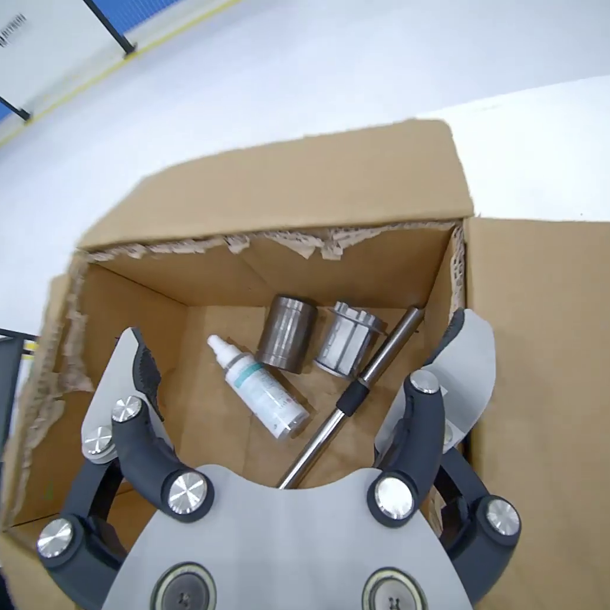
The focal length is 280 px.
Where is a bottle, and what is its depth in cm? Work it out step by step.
Location: (261, 388)
Edge pixels: (240, 397), (268, 371)
Apparent size = sqrt((268 - 240)**2 + (397 - 371)**2) = 38 px
True size ~ 3.7 cm
Depth = focal length * true size / apparent size = 280 * 3.7 / 38 = 27.3 cm
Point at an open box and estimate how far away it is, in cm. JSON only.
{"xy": [271, 176], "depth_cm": 20.3}
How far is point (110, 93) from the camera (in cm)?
205.5
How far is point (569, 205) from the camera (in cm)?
26.9
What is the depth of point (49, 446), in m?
0.220
